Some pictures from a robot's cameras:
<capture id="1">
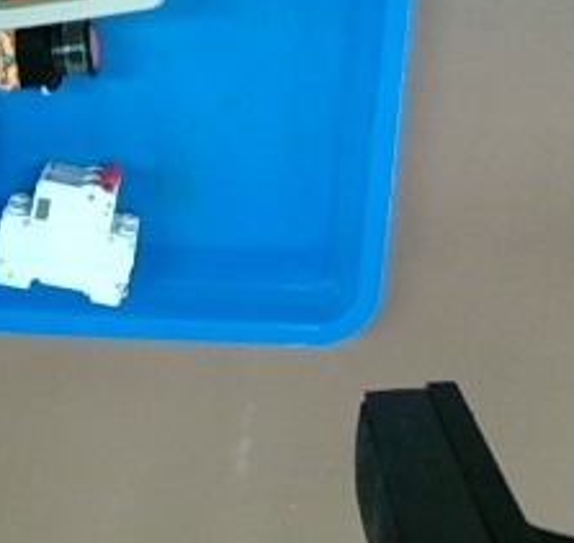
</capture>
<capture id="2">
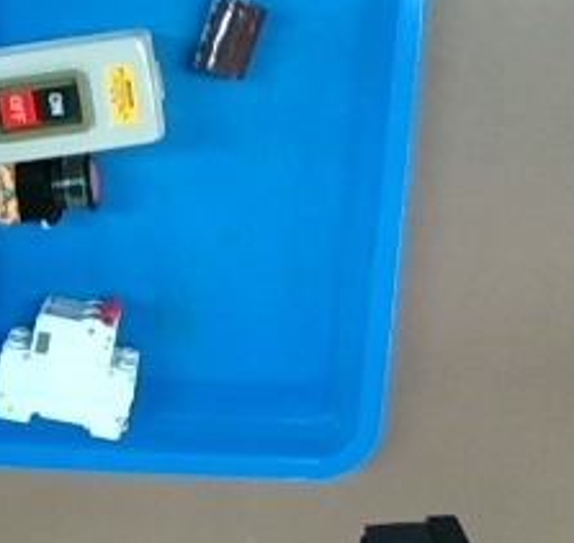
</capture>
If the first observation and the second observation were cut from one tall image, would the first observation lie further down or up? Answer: down
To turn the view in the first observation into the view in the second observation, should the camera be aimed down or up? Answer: up
